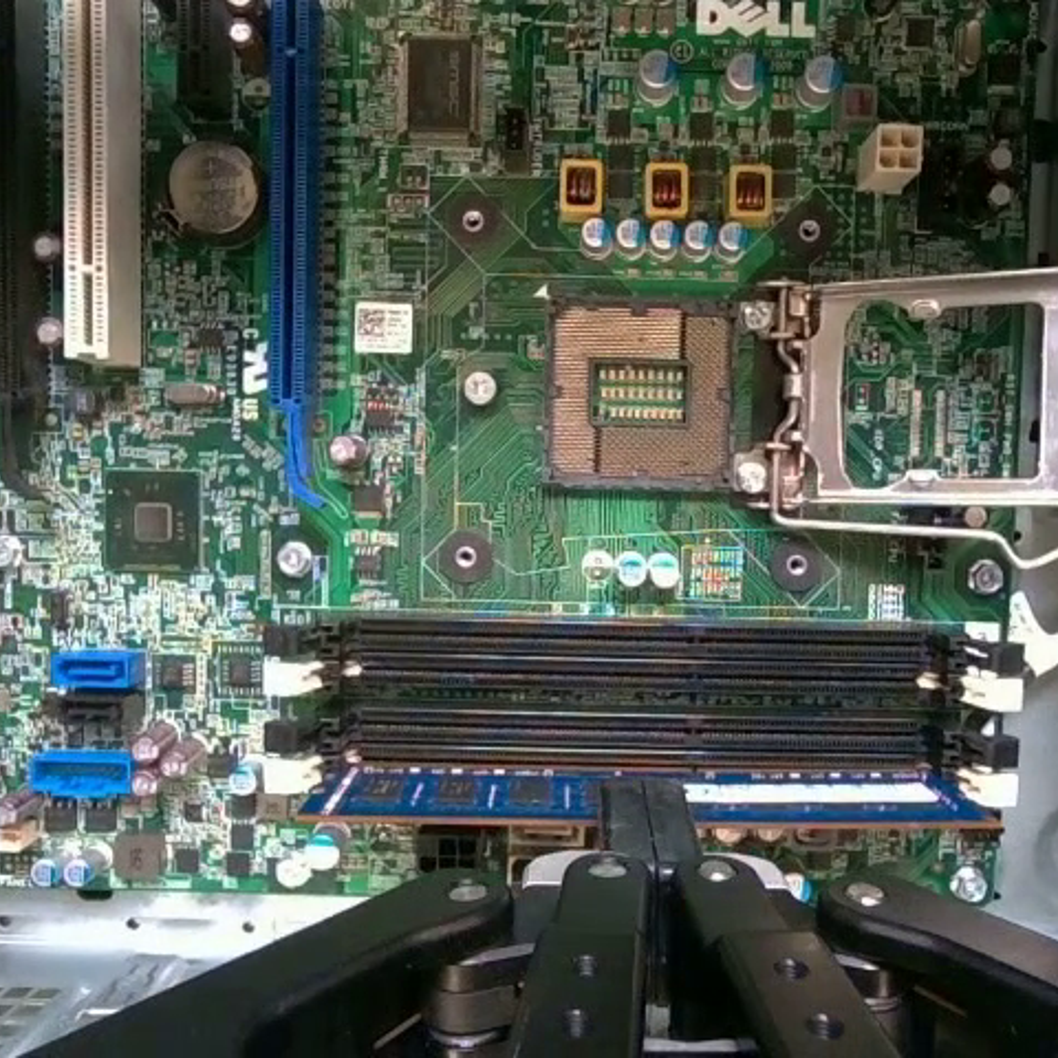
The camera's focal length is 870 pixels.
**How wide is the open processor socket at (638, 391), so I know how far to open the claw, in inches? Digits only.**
1.6

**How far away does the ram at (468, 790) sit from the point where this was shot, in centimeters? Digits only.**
18.4

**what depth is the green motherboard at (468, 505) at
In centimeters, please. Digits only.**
19.8

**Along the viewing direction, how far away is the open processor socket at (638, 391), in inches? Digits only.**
7.7

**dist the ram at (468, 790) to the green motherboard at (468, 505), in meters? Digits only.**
0.062

